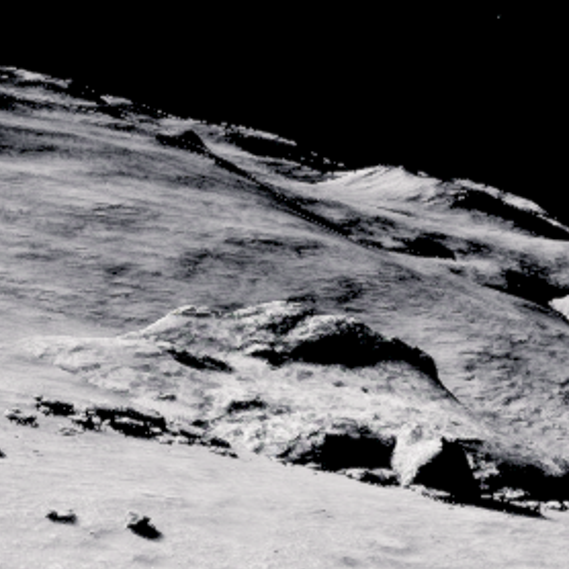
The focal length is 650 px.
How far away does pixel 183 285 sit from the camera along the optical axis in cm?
6409

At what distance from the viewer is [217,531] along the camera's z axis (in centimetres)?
1157

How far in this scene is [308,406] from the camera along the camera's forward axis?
30695 mm

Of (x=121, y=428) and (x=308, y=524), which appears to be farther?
(x=121, y=428)

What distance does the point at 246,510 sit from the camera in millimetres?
13218

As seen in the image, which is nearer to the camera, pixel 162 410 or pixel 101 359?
pixel 162 410

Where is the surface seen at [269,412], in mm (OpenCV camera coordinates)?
(-686, 5545, 27208)

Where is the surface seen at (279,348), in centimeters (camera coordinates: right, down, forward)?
(-40, 431, 4119)

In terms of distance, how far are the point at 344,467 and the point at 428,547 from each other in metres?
8.48

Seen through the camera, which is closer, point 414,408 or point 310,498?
point 310,498

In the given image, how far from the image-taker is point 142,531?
10.7m

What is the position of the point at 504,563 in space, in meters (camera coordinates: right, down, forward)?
(4.62, 5.94, 13.40)

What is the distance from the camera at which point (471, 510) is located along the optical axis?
18666mm

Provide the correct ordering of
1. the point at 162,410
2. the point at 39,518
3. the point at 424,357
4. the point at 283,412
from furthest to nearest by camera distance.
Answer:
the point at 424,357, the point at 283,412, the point at 162,410, the point at 39,518

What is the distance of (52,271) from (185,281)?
47.1 ft

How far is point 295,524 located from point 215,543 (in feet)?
8.33

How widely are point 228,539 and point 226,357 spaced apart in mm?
27699

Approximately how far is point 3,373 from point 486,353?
54.3 meters

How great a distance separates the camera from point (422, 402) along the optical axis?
37.7 m

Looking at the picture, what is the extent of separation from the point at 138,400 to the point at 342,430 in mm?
8943

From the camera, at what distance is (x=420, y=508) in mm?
17154

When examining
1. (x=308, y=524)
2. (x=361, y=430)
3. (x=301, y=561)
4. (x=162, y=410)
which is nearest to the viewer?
(x=301, y=561)

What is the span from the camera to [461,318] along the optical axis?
80933 mm
